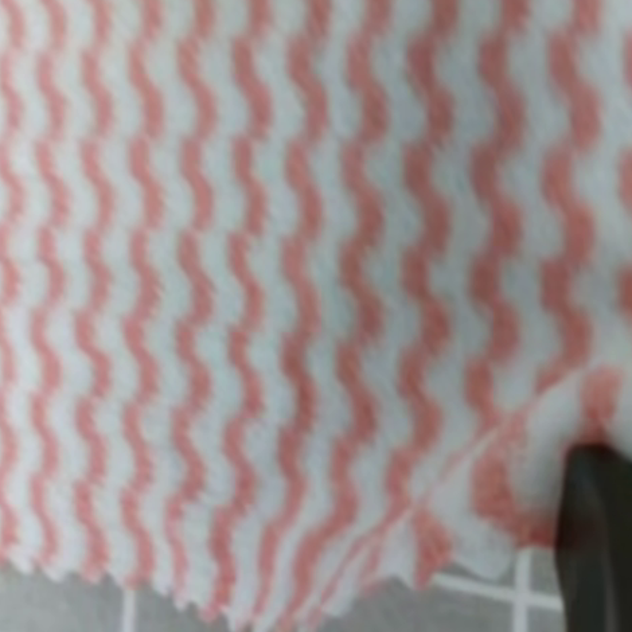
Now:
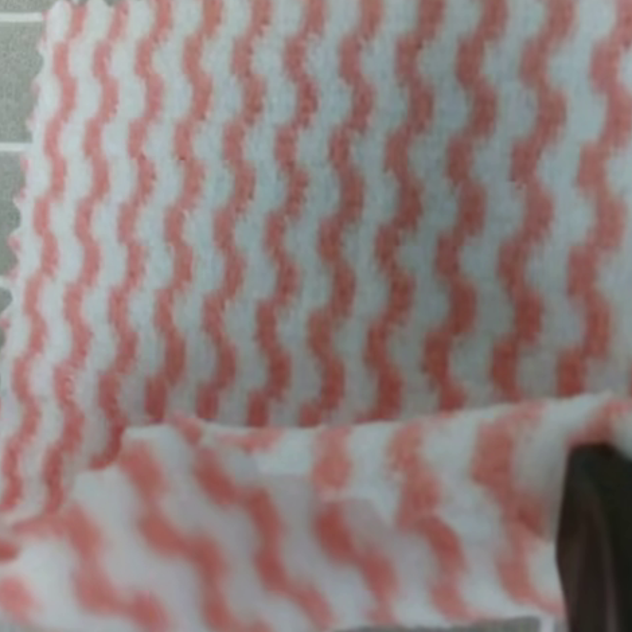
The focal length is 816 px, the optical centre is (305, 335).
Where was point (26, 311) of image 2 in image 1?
[2, 89]
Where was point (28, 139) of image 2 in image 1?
out of view
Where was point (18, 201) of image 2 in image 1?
out of view
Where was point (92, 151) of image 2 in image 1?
out of view
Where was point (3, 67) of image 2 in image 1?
out of view
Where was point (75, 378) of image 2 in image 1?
[57, 148]
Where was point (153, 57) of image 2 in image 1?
out of view
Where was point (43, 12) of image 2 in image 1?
out of view
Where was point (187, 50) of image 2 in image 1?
out of view
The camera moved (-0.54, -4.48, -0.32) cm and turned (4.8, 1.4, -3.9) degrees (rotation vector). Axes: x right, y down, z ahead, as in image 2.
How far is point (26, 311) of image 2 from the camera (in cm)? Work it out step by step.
Match in image 1: (2, 89)
Lens distortion: small
With the camera's turn undone = (2, 89) rotated by (-4.8, -1.4, 3.9) degrees = (1, 140)
Shift in y = 140 - 311 = -171 px
Pixels from centre = 140 - 335 = -195 px
Depth = (focal length * move down - pixels from centre * move ahead) / shift = (816 * (-4.48) - (-195) * (-0.32)) / (-171) = (-3655.68 - 62.4) / (-171) = -3718.08 / (-171) = 21.7 cm
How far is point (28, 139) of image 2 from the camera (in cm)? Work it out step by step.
Match in image 1: out of view, so can't triangulate
Depth by eye: about 22.7 cm
